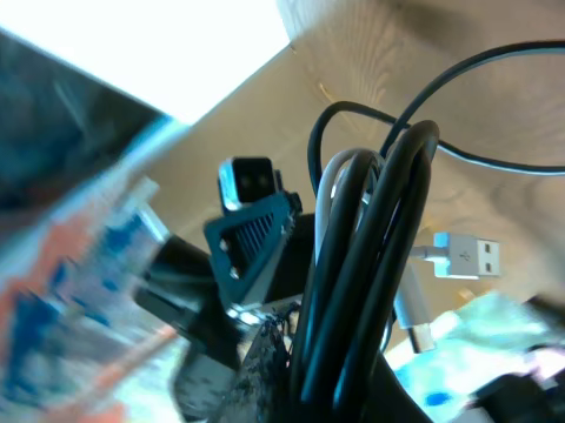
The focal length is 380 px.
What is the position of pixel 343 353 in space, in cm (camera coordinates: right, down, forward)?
(1.1, 2.5, 6.7)

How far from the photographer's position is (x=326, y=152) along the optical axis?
990mm

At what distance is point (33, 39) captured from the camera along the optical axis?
1.866 feet

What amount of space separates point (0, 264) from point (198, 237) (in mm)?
604

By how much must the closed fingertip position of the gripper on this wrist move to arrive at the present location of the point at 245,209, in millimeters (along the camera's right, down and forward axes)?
(-27, -36, 151)

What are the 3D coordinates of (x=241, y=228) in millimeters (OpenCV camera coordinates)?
(-26, 11, 250)

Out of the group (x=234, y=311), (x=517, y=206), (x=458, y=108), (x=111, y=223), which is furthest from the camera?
(x=111, y=223)

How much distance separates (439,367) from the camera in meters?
0.98

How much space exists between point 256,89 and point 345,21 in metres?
0.56

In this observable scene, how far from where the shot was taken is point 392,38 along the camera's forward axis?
1.290 ft

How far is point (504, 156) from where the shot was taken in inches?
13.87

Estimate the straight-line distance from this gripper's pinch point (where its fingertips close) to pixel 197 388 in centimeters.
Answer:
28.1

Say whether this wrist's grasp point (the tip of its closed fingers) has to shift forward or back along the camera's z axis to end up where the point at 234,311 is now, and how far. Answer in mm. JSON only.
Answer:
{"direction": "forward", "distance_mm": 152}

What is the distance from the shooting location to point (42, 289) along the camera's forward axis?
3.694ft

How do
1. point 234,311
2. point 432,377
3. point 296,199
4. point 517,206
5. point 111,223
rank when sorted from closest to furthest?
point 296,199, point 234,311, point 517,206, point 432,377, point 111,223

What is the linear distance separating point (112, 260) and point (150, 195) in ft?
0.70

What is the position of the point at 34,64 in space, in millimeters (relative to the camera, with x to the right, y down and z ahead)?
(-717, -428, 1124)

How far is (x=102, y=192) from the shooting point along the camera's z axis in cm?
109.8

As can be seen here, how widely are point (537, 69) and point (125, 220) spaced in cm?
105.3

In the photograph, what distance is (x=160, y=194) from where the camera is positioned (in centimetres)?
107.2

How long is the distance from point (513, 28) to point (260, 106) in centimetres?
83.9

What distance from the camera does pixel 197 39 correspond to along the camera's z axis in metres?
0.78

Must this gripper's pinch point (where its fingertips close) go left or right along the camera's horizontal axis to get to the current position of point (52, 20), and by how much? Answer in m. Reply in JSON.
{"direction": "left", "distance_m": 0.336}

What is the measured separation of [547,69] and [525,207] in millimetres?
206

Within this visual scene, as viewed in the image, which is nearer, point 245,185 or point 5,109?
point 245,185

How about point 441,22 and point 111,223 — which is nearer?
point 441,22

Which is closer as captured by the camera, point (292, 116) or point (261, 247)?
point (261, 247)
